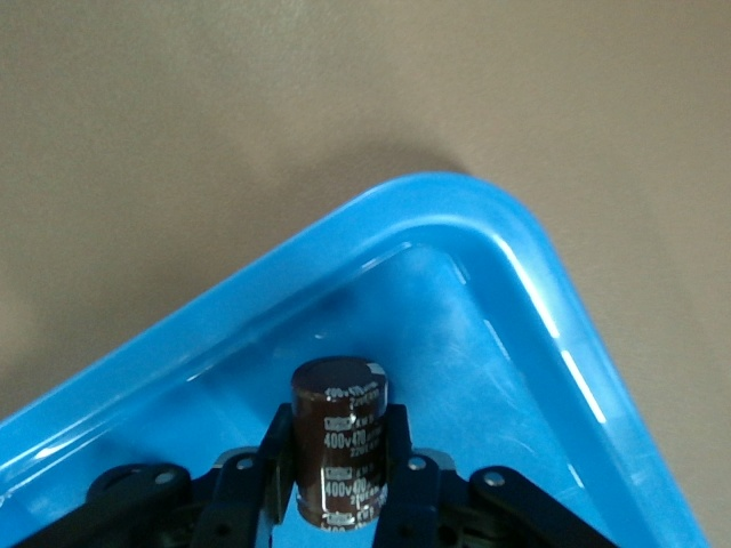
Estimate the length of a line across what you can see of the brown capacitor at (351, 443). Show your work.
Physical span ≈ 2.7 cm
Edges: (295, 443), (384, 443)
Apparent span = 384 − 295 = 89 px
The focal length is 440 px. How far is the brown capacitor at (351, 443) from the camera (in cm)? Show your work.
Depth = focal length × physical span ÷ apparent span = 440 × 2.7 ÷ 89 = 13.3 cm
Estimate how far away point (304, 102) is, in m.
0.14
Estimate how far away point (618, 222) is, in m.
0.15
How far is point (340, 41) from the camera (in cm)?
13.6
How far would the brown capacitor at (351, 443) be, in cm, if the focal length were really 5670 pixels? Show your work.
Depth = focal length × physical span ÷ apparent span = 5670 × 2.7 ÷ 89 = 172.0 cm
